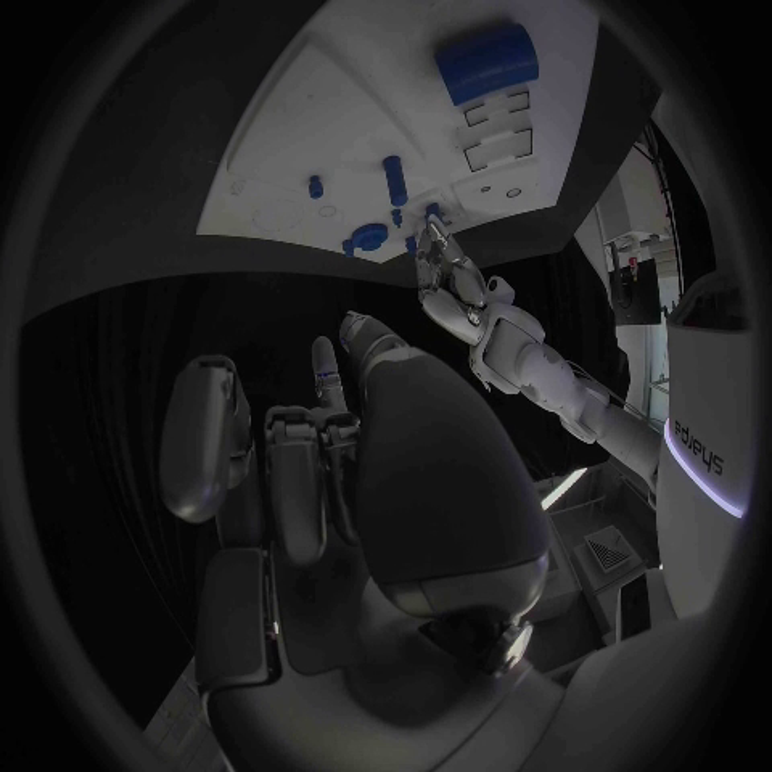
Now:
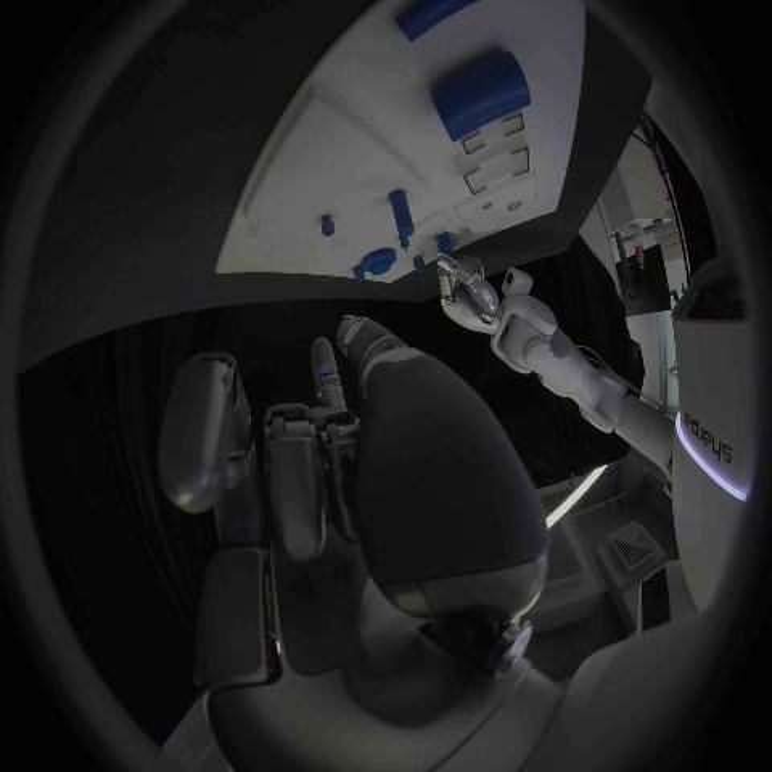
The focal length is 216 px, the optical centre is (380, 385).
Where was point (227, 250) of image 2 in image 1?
[209, 208]
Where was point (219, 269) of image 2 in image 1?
[200, 230]
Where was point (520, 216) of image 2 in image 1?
[518, 205]
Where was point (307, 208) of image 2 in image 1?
[296, 166]
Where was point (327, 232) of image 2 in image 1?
[314, 194]
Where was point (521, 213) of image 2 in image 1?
[520, 202]
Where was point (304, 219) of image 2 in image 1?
[292, 179]
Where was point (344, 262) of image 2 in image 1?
[334, 235]
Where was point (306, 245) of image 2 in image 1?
[293, 210]
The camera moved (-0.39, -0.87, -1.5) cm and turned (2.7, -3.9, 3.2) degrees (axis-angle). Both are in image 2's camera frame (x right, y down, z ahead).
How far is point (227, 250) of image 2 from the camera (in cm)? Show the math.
Match in image 1: (209, 208)
Lens distortion: too large to triangulate
Depth ≈ 18.7 cm
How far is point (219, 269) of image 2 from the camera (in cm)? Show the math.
Match in image 1: (200, 230)
Lens distortion: too large to triangulate
Depth ≈ 21.1 cm
